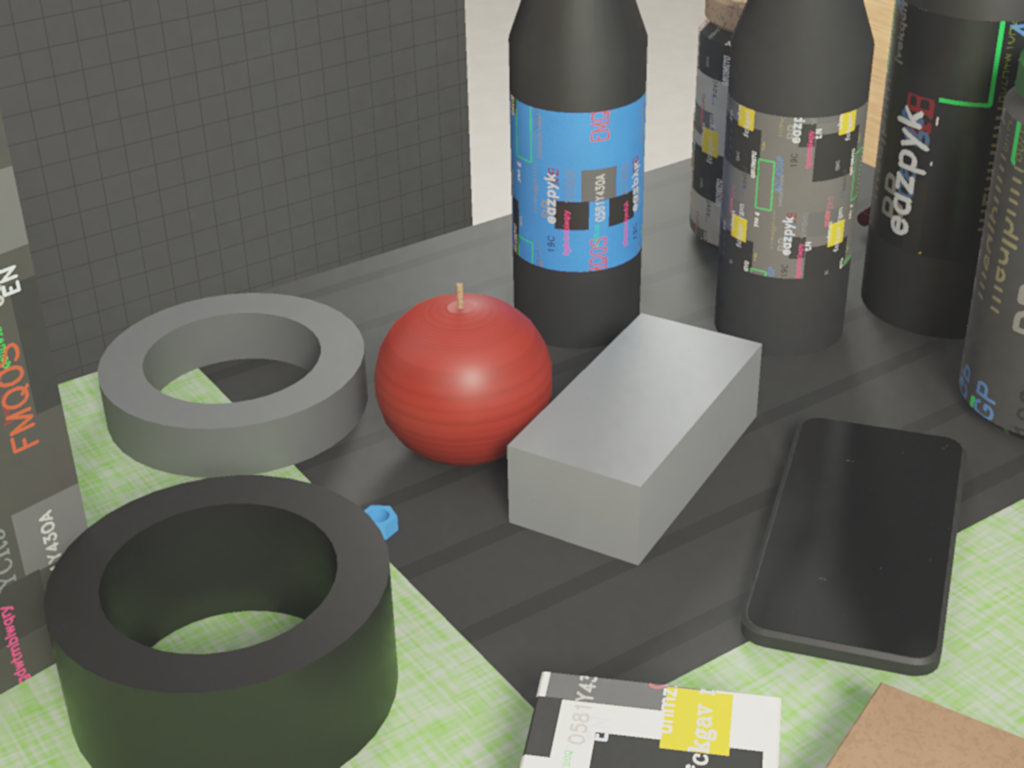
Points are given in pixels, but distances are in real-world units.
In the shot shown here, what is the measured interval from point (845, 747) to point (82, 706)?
0.232 metres

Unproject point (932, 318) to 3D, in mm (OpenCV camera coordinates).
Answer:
(193, -30, 694)

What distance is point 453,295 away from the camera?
1.989 ft

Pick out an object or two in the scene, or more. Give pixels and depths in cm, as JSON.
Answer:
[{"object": "block", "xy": [633, 437], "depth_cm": 56.9}]

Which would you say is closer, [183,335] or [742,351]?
[742,351]

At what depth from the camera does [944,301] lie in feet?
2.257

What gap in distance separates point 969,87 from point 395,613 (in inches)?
12.83

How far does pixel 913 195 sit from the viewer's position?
0.671m

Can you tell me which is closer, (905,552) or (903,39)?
(905,552)

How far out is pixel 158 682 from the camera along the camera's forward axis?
44.3 cm

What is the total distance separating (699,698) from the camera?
1.516 ft

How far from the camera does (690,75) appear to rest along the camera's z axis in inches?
141.50

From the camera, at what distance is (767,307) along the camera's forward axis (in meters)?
0.675

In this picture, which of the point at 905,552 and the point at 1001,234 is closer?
the point at 905,552

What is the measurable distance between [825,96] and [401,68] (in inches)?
22.80

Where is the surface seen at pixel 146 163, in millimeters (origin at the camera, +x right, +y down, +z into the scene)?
(-256, -154, 1057)

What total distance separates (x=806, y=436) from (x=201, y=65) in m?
0.599

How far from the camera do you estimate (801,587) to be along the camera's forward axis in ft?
1.757
